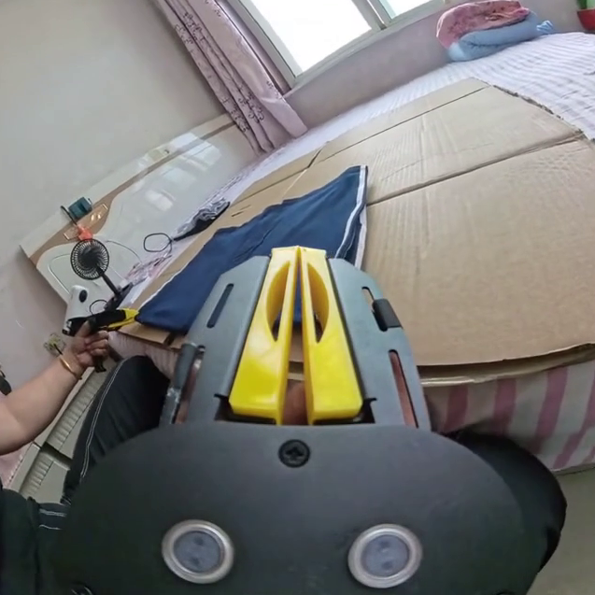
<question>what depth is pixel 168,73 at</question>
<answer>210.7 cm.</answer>
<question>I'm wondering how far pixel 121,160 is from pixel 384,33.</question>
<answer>290.4 cm.</answer>
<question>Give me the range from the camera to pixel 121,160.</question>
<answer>181.2 cm.</answer>
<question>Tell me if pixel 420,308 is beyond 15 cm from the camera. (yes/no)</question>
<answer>Yes.</answer>
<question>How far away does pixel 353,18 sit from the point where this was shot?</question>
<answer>180.5 cm.</answer>
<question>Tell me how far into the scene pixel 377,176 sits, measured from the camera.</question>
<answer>56.8 cm.</answer>
